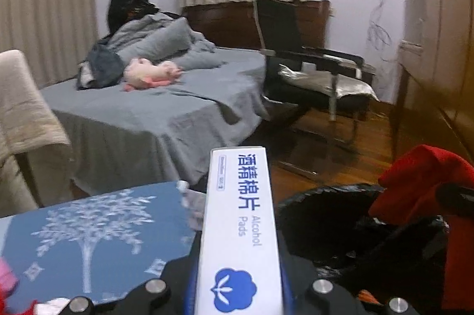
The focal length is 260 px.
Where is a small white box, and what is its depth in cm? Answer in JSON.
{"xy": [239, 314], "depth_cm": 7.8}
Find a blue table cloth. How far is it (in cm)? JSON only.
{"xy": [97, 246], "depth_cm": 29.7}
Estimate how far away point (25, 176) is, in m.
0.58
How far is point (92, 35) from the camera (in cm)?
218.9
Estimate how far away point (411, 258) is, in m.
0.30
